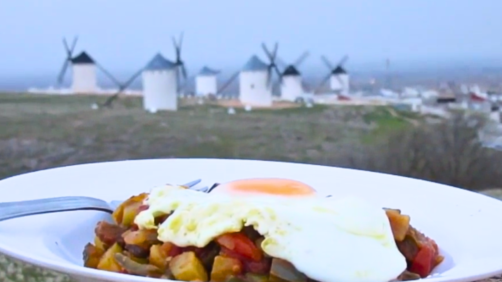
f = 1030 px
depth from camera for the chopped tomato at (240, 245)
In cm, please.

43.4 centimeters.

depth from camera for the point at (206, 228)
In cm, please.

44.0 centimeters.

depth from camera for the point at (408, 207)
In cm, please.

53.4 centimeters.

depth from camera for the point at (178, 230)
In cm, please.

44.9 centimeters.

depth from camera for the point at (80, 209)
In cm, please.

49.8 centimeters.

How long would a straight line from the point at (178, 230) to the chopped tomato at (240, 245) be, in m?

0.031 meters.

